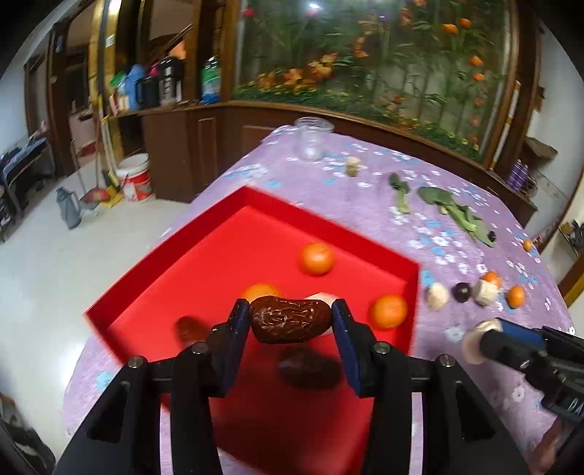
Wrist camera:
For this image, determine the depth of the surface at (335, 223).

0.243 meters

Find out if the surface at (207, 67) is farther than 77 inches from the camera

No

